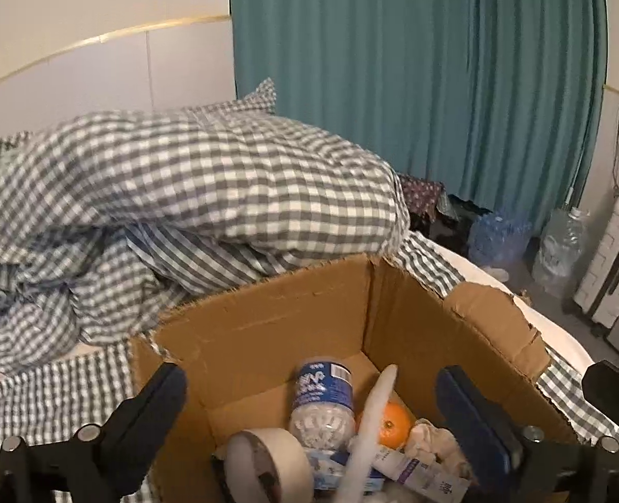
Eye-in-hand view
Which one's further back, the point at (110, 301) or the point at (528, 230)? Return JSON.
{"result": "point at (528, 230)"}

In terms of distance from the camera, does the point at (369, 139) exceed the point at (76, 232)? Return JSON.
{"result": true}

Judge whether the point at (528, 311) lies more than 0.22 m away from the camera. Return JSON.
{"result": true}

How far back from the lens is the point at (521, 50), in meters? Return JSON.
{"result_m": 1.4}

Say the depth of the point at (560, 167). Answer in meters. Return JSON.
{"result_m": 1.4}

